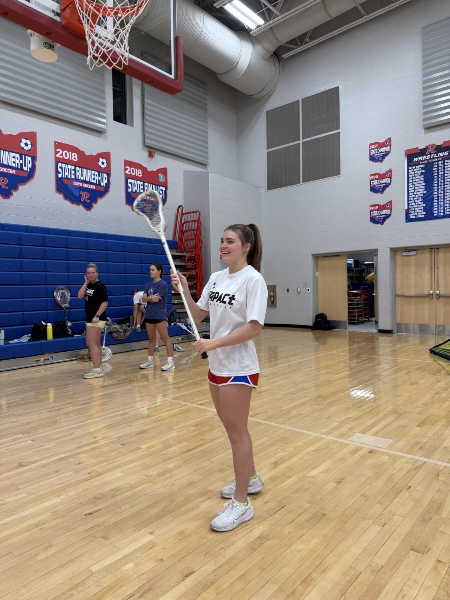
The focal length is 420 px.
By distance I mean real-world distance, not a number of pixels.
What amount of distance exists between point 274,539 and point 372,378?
4115mm

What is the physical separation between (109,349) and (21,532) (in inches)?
215

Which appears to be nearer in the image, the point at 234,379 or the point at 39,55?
the point at 234,379

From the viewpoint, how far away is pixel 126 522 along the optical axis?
7.55 feet

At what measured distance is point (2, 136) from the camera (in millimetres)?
8039

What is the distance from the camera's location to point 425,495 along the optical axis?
2537 millimetres

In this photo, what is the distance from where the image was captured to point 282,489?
8.69 ft

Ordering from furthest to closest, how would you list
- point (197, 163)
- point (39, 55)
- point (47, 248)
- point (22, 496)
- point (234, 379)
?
1. point (197, 163)
2. point (47, 248)
3. point (39, 55)
4. point (22, 496)
5. point (234, 379)

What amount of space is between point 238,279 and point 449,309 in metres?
9.69

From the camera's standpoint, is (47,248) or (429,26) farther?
(429,26)

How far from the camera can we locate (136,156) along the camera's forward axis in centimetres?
1062

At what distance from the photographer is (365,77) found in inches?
440

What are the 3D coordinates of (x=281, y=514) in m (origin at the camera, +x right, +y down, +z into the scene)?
(0.32, 1.21, 2.35)

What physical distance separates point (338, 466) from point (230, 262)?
1747 mm

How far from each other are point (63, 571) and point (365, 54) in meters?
13.0

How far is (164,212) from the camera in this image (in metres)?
11.2

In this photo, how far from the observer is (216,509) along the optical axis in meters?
2.43

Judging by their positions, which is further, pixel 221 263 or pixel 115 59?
pixel 221 263

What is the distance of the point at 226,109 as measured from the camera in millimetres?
13508

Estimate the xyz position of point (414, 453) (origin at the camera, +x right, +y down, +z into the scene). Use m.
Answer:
(1.45, 1.17, 3.18)

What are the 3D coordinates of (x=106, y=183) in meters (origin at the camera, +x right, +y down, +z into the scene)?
(-2.82, -2.76, 9.88)

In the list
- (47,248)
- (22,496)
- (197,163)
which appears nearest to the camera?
(22,496)

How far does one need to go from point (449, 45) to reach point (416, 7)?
146 centimetres
